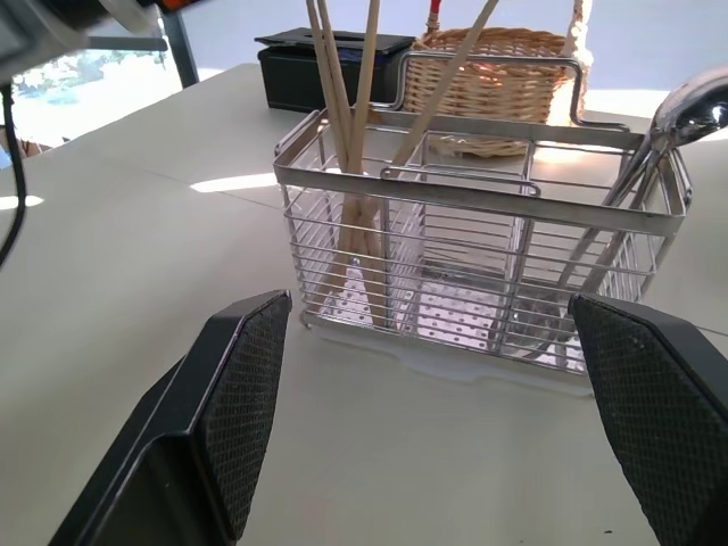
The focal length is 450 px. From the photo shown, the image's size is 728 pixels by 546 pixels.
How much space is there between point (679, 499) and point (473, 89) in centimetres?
50.2

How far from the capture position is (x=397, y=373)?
302mm

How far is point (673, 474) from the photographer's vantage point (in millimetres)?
65

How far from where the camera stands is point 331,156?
0.971 ft

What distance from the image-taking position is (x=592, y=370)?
9.0cm

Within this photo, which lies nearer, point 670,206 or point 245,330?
point 245,330

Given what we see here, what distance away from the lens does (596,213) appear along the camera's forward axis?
203mm

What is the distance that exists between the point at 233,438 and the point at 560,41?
27.36 inches

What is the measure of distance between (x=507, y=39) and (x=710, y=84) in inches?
17.65

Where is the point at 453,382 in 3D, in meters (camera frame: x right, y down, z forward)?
(0.062, 0.072, 0.293)

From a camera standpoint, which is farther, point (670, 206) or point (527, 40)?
point (527, 40)

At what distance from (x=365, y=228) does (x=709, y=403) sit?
22.4 cm

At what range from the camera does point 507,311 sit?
272 millimetres

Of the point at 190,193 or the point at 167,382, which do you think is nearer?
the point at 167,382

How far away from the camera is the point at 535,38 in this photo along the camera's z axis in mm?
601

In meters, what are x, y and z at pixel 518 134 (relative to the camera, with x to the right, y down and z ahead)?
(0.096, -0.083, 0.269)

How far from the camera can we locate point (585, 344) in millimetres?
94
